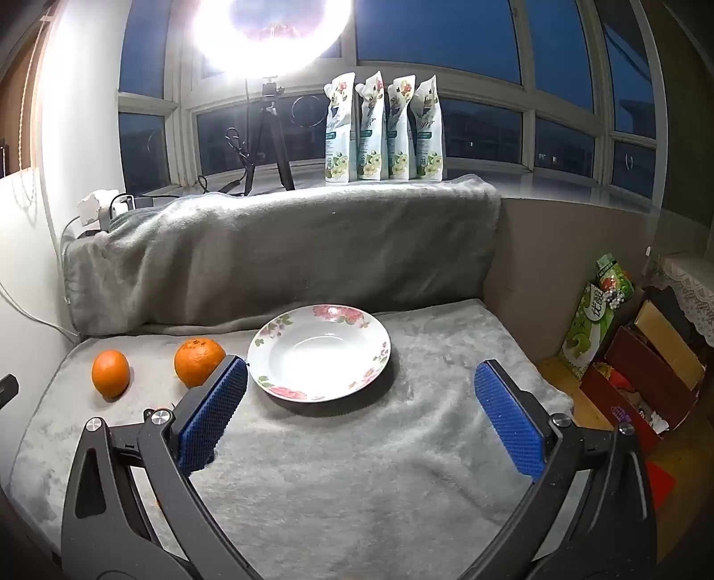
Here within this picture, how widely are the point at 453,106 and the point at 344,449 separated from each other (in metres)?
1.291

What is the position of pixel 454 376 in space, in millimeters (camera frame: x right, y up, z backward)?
(115, -115, -306)

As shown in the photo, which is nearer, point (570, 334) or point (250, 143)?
point (250, 143)

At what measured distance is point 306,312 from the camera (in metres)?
0.399

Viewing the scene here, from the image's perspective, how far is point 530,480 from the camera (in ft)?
0.545

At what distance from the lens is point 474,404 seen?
0.863 feet

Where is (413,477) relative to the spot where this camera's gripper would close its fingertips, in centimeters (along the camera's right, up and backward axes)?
(4.7, -13.6, -6.6)

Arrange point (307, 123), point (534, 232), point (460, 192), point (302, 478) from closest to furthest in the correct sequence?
1. point (302, 478)
2. point (460, 192)
3. point (534, 232)
4. point (307, 123)

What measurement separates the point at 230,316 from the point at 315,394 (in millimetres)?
217

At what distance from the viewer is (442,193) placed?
1.221ft

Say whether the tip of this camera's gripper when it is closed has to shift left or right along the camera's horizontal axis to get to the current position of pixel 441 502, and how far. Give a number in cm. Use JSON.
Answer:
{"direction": "right", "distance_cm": 6.9}

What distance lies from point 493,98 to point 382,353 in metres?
1.260

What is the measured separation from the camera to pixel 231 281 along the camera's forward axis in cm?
37.3

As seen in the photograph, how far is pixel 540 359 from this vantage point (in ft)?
1.977

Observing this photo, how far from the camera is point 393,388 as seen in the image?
0.984 feet

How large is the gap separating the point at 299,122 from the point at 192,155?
0.472 m

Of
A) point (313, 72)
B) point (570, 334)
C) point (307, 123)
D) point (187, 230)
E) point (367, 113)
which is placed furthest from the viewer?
point (307, 123)

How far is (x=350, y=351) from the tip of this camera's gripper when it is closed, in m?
0.231

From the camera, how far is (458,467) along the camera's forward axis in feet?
0.643

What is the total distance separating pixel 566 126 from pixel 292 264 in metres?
1.654

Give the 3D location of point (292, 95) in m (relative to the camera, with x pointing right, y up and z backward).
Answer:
(-0.261, 0.739, -0.888)

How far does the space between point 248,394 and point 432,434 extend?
216 millimetres

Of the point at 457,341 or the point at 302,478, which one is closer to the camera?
the point at 302,478

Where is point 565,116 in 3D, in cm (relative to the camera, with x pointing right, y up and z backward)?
(113.2, 90.6, -97.6)

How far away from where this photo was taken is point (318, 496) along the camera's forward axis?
18.3 centimetres

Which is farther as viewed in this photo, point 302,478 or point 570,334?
point 570,334

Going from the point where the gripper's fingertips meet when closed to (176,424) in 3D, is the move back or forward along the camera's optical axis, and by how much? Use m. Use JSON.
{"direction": "back", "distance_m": 0.069}
